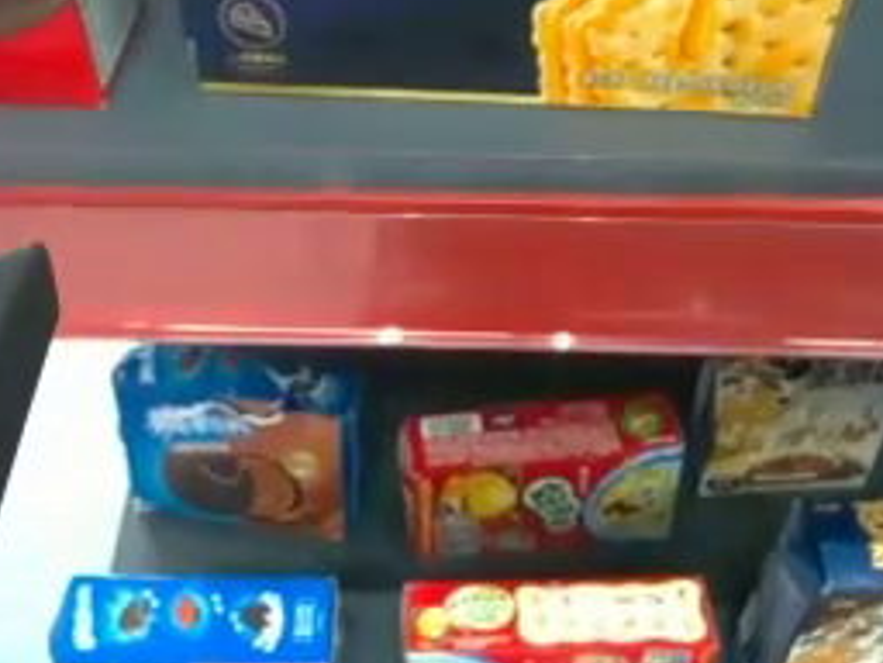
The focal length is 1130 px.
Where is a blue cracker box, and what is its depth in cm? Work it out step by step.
Pixel: (191, 657)
Edges: (53, 659), (336, 659)
Apparent size = 336 − 53 = 283 px
Actual size ≈ 12.9 cm
Distance = focal length × actual size ÷ apparent size = 1130 × 12.9 ÷ 283 = 51.5 cm
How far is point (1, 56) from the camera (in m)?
0.29
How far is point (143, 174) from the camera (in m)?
0.29
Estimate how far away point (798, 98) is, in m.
0.28
